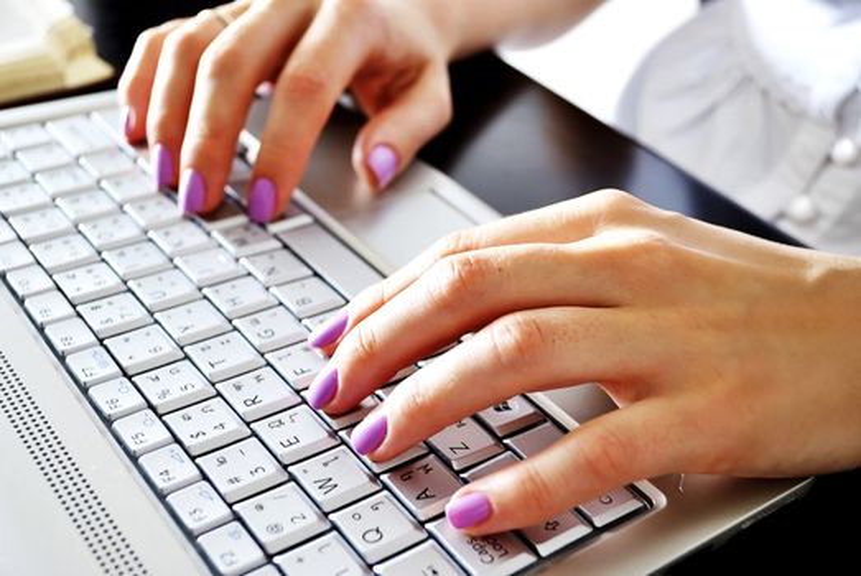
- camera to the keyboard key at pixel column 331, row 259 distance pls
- 550 millimetres
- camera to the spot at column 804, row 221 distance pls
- 708 millimetres
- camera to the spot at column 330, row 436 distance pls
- 473 millimetres
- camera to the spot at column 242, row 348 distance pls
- 505 millimetres
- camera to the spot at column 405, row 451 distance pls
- 469 millimetres
